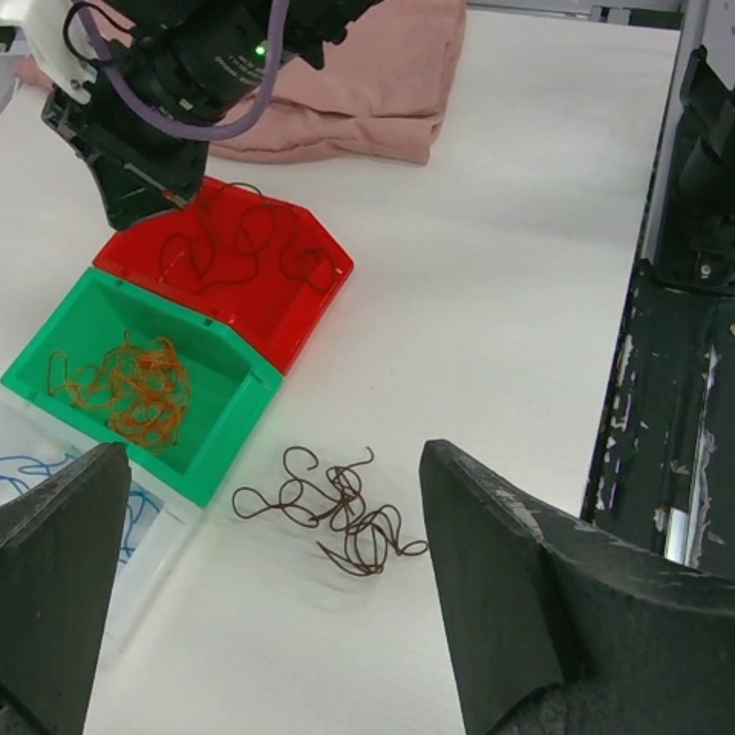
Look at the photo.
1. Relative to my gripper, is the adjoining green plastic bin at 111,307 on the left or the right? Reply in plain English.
In this image, the adjoining green plastic bin at 111,307 sits on the gripper's left.
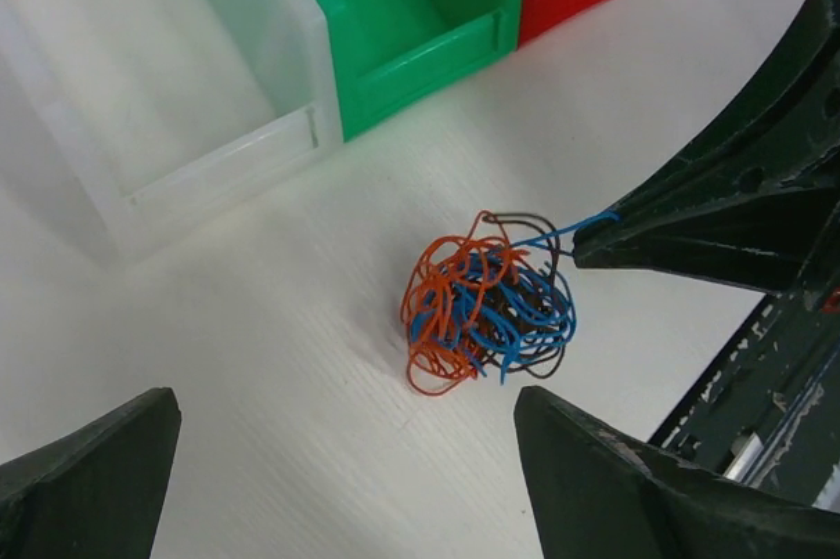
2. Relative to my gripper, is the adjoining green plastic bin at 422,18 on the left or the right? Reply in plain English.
In this image, the adjoining green plastic bin at 422,18 sits on the gripper's right.
